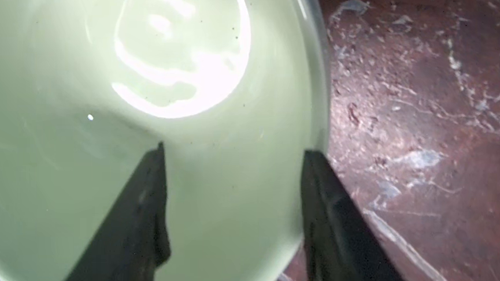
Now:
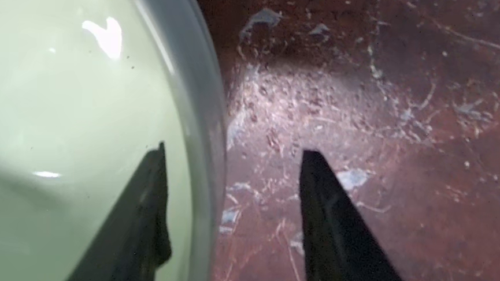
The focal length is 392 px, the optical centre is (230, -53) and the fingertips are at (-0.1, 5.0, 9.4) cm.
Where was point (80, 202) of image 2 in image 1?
[185, 146]
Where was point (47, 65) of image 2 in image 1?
[165, 28]
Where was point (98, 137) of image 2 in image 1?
[203, 93]
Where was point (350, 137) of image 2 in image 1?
[425, 120]
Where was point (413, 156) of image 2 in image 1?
[486, 144]
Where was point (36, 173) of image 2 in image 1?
[149, 119]
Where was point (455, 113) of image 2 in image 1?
out of view
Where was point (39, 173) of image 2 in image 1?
[151, 119]
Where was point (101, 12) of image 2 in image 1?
out of view
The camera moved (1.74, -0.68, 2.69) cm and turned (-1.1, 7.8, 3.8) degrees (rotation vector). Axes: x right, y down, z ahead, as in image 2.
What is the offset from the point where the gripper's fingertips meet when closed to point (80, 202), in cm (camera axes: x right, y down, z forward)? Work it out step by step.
In image 1: (185, 146)
Lens distortion: small
Corrected for the turn = (185, 146) rotated by (1.1, -7.8, -3.8) degrees = (144, 145)
Disparity in x = 144 - 80 = 64 px
Pixels from centre = 144 - 230 = -86 px
Depth = (focal length × move right - pixels from centre × move ahead) / disparity = (392 × 1.74 - (-86) × 2.69) / 64 = (682.08 - (-231.34)) / 64 = 913.42 / 64 = 14.3 cm
Right of the camera ≈ -5.5 cm
Down from the camera ≈ 8.7 cm
Offset = (right, down, depth) - fingertips = (-5.5, 8.7, 14.3) - (-0.1, 5.0, 9.4) = (-5.4, 3.7, 4.9) cm
Between the fingers? no
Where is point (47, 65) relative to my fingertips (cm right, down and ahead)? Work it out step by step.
In image 1: (165, 28)
Lens distortion: small
Corrected for the turn = (165, 28) rotated by (1.1, -7.8, -3.8) degrees = (114, 29)
Disparity in x = 114 - 47 = 67 px
Pixels from centre = 114 - 230 = -116 px
Depth = (focal length × move right - pixels from centre × move ahead) / disparity = (392 × 1.74 - (-116) × 2.69) / 67 = (682.08 - (-312.04)) / 67 = 994.12 / 67 = 14.8 cm
Right of the camera ≈ -6.9 cm
Down from the camera ≈ 4.2 cm
Offset = (right, down, depth) - fingertips = (-6.9, 4.2, 14.8) - (-0.1, 5.0, 9.4) = (-6.8, -0.8, 5.4) cm
Between the fingers? no
